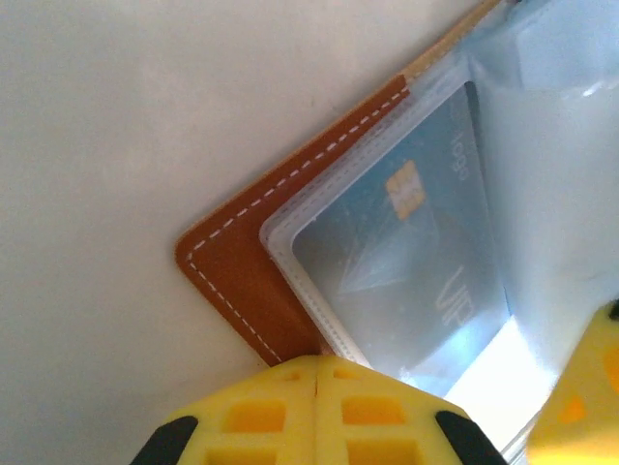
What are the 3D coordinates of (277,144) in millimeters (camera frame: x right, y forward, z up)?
(-6, 74, 17)

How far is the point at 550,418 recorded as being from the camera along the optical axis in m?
0.086

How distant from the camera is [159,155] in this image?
0.205ft

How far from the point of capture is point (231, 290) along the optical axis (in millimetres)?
74

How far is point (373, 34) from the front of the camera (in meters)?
0.078

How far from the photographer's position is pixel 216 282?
7.2cm

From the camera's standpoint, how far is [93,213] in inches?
2.34

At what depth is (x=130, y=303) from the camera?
67 millimetres

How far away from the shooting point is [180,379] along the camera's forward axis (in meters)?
0.078

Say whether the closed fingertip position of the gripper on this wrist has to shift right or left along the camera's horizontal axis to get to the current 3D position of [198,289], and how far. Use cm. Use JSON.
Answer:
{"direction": "left", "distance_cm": 2.3}

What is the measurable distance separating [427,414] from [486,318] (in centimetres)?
6.4

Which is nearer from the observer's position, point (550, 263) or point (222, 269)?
point (222, 269)

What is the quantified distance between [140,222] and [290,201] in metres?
0.026

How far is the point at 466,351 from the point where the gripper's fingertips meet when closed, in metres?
0.051

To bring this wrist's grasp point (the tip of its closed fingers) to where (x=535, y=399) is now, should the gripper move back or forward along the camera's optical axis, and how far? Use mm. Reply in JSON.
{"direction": "forward", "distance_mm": 107}

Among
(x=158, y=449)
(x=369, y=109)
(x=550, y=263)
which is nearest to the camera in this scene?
(x=158, y=449)

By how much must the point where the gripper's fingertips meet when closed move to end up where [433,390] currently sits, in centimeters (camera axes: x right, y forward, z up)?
(3.5, 1.9, -1.2)

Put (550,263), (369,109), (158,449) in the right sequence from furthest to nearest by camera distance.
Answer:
(550,263) → (369,109) → (158,449)

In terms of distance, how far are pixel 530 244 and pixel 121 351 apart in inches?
4.25

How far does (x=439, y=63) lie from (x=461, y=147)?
0.063 ft

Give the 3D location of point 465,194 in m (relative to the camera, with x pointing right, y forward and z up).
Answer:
(0.038, 0.092, 0.009)

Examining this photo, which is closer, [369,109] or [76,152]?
[76,152]

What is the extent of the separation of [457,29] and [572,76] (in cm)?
3.5

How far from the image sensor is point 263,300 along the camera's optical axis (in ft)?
0.252

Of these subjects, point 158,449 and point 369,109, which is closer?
point 158,449

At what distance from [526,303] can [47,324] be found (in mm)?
128

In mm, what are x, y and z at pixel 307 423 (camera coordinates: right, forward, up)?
(0, 61, -31)
